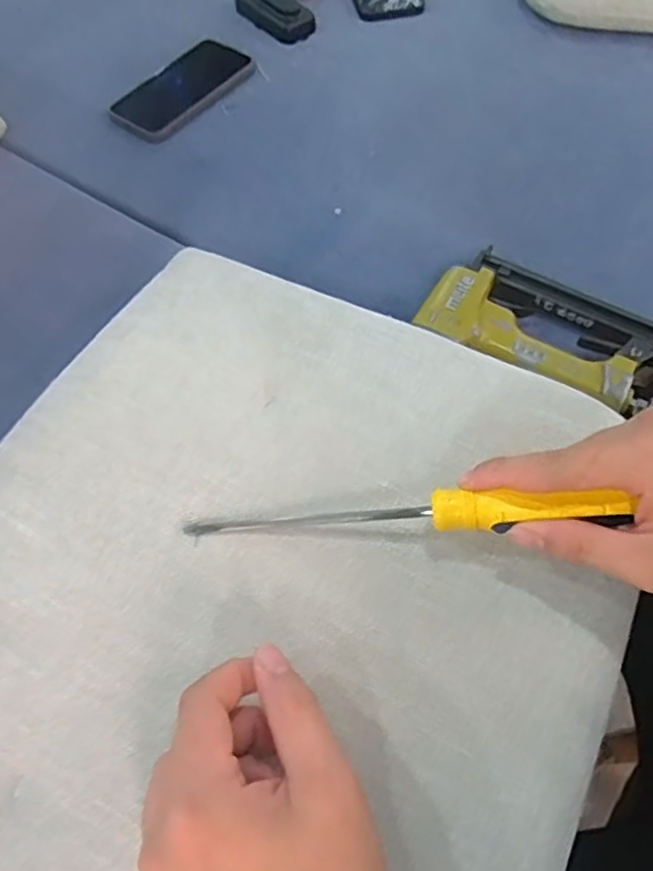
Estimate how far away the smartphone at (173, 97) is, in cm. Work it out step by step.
Edge pixels: (128, 130), (236, 50)
Real span across the view ≈ 14.8 cm
Span in pixels = √((236 - 128)² + (130 - 50)²) = 134 px
Focal length ≈ 640 px
Distance = focal length × real span / span in pixels = 640 × 14.8 / 134 = 70.7 cm
